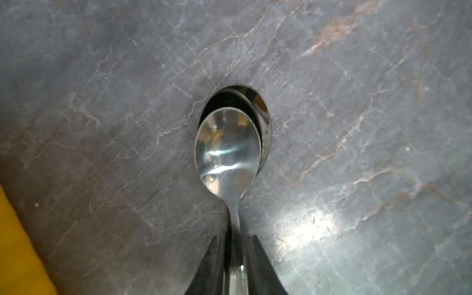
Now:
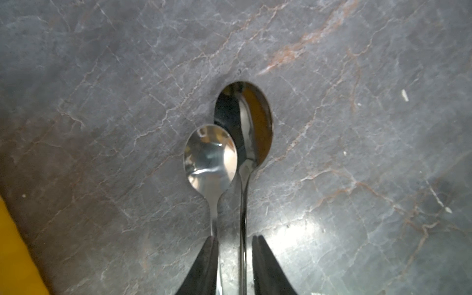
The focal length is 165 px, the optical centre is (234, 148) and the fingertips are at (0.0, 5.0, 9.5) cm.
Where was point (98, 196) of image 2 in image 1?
[117, 204]
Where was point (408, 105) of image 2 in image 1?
out of view
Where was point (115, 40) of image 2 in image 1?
[131, 21]
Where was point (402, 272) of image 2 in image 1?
out of view
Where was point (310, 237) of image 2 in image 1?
[365, 250]
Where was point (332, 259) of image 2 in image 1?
[392, 277]
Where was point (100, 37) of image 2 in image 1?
[115, 19]
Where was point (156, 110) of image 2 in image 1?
[181, 102]
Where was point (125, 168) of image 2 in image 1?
[147, 171]
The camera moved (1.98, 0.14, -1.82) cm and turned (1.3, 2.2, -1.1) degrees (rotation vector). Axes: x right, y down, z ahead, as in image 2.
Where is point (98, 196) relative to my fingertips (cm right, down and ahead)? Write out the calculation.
Same point in image 1: (117, 204)
Lens distortion: small
Without the rotation = (117, 204) rotated by (-1.3, -2.2, 1.1) degrees = (105, 207)
Shift in y = 207 - 196 = 11 px
Pixels from centre = 207 - 148 = 59 px
Depth = (focal length * move down - pixels from centre * move ahead) / shift = (165 * 0.14 - 59 * (-1.82)) / 11 = (23.1 - (-107.38)) / 11 = 130.48 / 11 = 11.9 cm
Right of the camera ≈ -9.9 cm
Down from the camera ≈ 3.2 cm
Offset = (right, down, depth) - fingertips = (-9.9, 3.2, 11.9) - (0.0, 5.0, 9.5) = (-9.9, -1.8, 2.4) cm
Between the fingers? no
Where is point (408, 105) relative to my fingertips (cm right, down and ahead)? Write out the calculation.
Same point in image 1: out of view, so can't triangulate
Depth by eye ≈ 12.6 cm
Right of the camera ≈ 13.3 cm
Down from the camera ≈ -3.1 cm
Offset = (right, down, depth) - fingertips = (13.3, -3.1, 12.6) - (0.0, 5.0, 9.5) = (13.3, -8.1, 3.1) cm
Between the fingers? no
